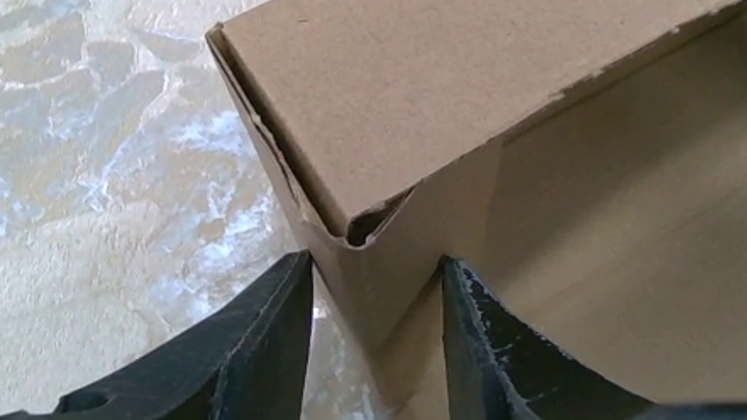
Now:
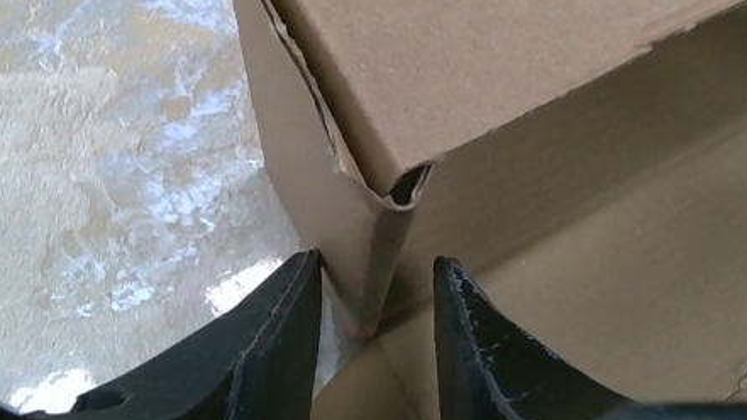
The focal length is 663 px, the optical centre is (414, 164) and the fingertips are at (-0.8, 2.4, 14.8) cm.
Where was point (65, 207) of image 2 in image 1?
[126, 333]
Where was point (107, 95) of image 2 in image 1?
[151, 226]
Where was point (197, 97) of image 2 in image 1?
[229, 217]
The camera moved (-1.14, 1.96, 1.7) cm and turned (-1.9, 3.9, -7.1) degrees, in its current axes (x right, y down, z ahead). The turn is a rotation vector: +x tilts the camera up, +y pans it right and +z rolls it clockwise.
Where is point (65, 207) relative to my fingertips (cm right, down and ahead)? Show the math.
Match in image 1: (126, 333)
Lens distortion: small
Corrected for the turn = (126, 333) rotated by (1.9, -3.9, 7.1) degrees = (55, 275)
Disparity in y = 275 - 207 = 68 px
Pixels from centre = 275 - 164 = 111 px
Depth = (focal length * move down - pixels from centre * move ahead) / disparity = (663 * 1.96 - 111 * 1.7) / 68 = (1299.48 - 188.7) / 68 = 1110.78 / 68 = 16.3 cm
Right of the camera = (x - centre x) * depth / focal length = (65 - 414) * 16.3 / 663 = -8.6 cm
Down from the camera = (y - centre y) * depth / focal length = (207 - 164) * 16.3 / 663 = 1.1 cm
From the fingertips = (right, down, depth) - fingertips = (-8.6, 1.1, 16.3) - (-0.8, 2.4, 14.8) = (-7.8, -1.3, 1.5) cm
Between the fingers? no
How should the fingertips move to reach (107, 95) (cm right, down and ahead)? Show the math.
Match in image 1: (151, 226)
Lens distortion: small
Corrected for the turn = (151, 226) rotated by (1.9, -3.9, 7.1) degrees = (93, 169)
Disparity in y = 169 - 95 = 74 px
Pixels from centre = 169 - 164 = 5 px
Depth = (focal length * move down - pixels from centre * move ahead) / disparity = (663 * 1.96 - 5 * 1.7) / 74 = (1299.48 - 8.5) / 74 = 1290.98 / 74 = 17.4 cm
Right of the camera = (x - centre x) * depth / focal length = (107 - 414) * 17.4 / 663 = -8.1 cm
Down from the camera = (y - centre y) * depth / focal length = (95 - 164) * 17.4 / 663 = -1.8 cm
From the fingertips = (right, down, depth) - fingertips = (-8.1, -1.8, 17.4) - (-0.8, 2.4, 14.8) = (-7.3, -4.2, 2.6) cm
Between the fingers? no
